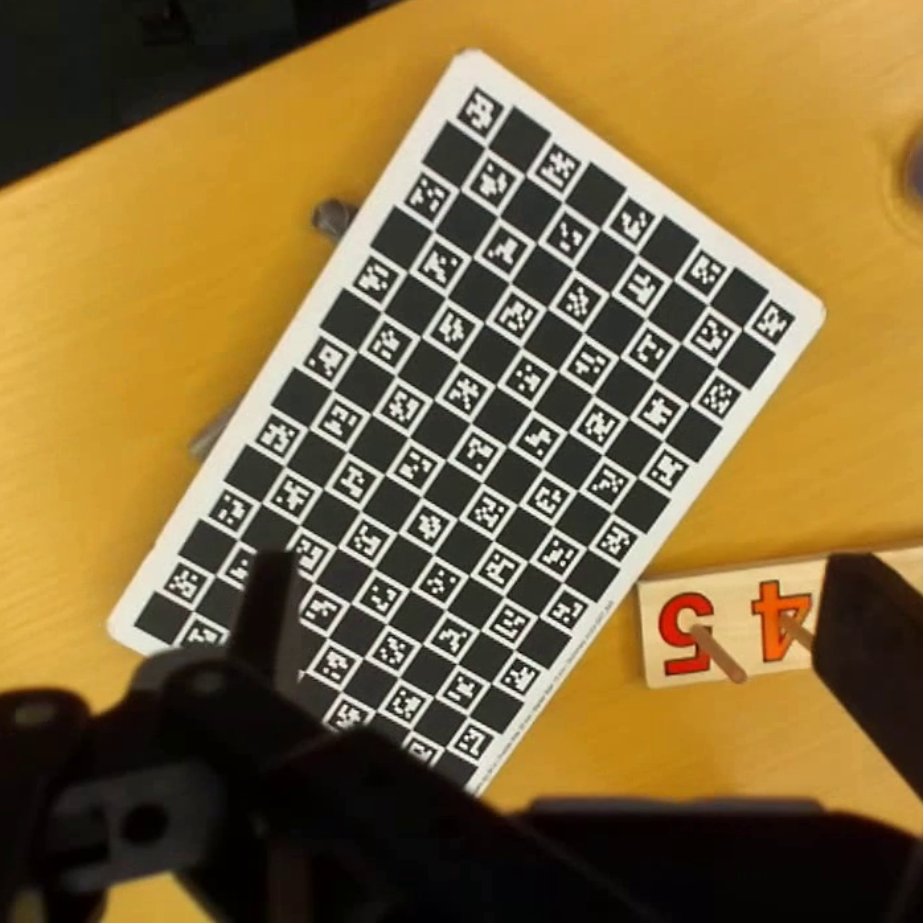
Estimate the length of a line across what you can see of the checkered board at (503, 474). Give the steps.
Actual span ~ 19.9 cm
Endpoints: (283, 336), (645, 564)
Span in pixels = sqrt((645 - 283)**2 + (564 - 336)**2) = 428 px
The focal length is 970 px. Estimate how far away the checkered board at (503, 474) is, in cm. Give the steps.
Depth = focal length * actual span / span in pixels = 970 * 19.9 / 428 = 45.1 cm
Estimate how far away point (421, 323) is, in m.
0.419
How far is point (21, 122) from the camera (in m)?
1.342
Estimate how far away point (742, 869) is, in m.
0.088
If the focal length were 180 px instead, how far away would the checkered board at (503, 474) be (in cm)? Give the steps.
Depth = focal length * actual span / span in pixels = 180 * 19.9 / 428 = 8.4 cm
